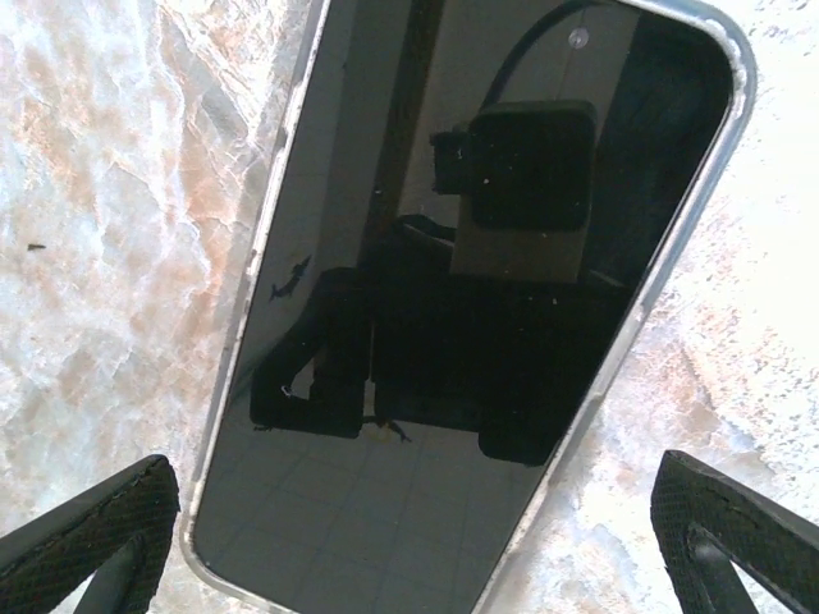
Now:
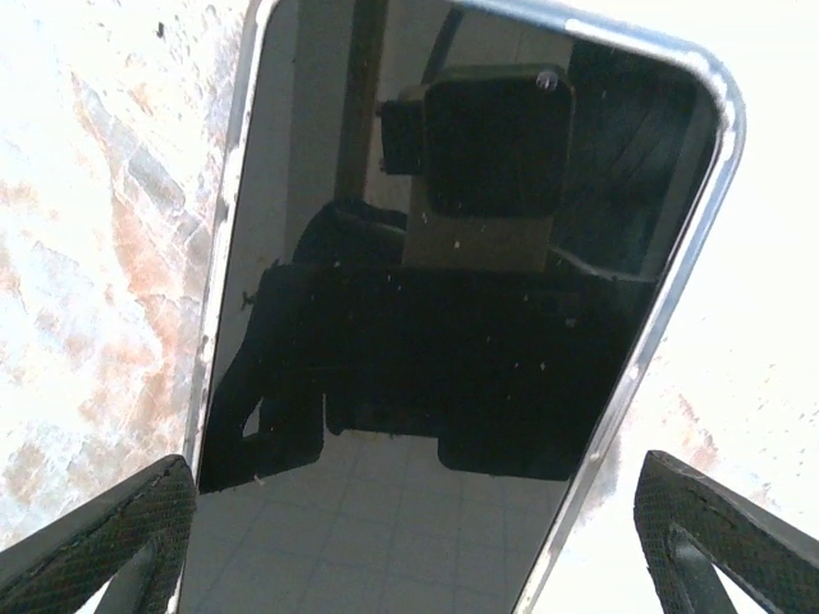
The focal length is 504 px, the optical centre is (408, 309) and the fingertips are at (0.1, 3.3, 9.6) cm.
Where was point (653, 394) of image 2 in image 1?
[656, 348]
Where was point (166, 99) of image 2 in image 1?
[242, 42]
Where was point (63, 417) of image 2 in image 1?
[115, 327]
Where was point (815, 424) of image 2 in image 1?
[811, 391]
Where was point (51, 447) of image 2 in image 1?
[102, 354]
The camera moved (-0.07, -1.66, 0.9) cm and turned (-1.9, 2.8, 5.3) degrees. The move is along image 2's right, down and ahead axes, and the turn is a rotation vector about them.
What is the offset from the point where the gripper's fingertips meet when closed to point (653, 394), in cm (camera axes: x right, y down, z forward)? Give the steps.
Match in image 1: (656, 348)
Lens distortion: small
Without the rotation = (656, 348) rotated by (1.9, -2.8, -5.3) degrees = (628, 309)
Shift in y = 309 - 394 = -85 px
Pixels from centre = 309 - 309 = 0 px
Depth = (focal length × move down - pixels from centre × move ahead) / shift = (504 × (-1.66) - 0 × 0.9) / (-85) = (-836.64 - 0) / (-85) = -836.64 / (-85) = 9.8 cm
Right of the camera = (x - centre x) × depth / focal length = (653 - 408) × 9.8 / 504 = 4.8 cm
Down from the camera = (y - centre y) × depth / focal length = (394 - 309) × 9.8 / 504 = 1.7 cm
From the fingertips = (right, down, depth) - fingertips = (4.8, 1.7, 9.8) - (0.1, 3.3, 9.6) = (4.7, -1.6, 0.2) cm
Between the fingers? maybe
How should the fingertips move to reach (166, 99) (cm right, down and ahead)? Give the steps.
Match in image 1: (242, 42)
Lens distortion: small
Without the rotation = (242, 42) rotated by (1.9, -2.8, -5.3) degrees = (185, 33)
Shift in y = 33 - 99 = -66 px
Pixels from centre = 33 - 309 = -276 px
Depth = (focal length × move down - pixels from centre × move ahead) / shift = (504 × (-1.66) - (-276) × 0.9) / (-66) = (-836.64 - (-248.4)) / (-66) = -588.24 / (-66) = 8.9 cm
Right of the camera = (x - centre x) × depth / focal length = (166 - 408) × 8.9 / 504 = -4.3 cm
Down from the camera = (y - centre y) × depth / focal length = (99 - 309) × 8.9 / 504 = -3.7 cm
From the fingertips = (right, down, depth) - fingertips = (-4.3, -3.7, 8.9) - (0.1, 3.3, 9.6) = (-4.4, -7.0, -0.7) cm
Between the fingers? no
